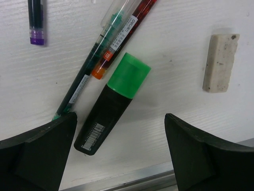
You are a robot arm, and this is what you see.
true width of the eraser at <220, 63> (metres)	0.02
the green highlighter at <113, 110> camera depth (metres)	0.14
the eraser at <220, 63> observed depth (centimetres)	14
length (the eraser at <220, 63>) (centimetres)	5
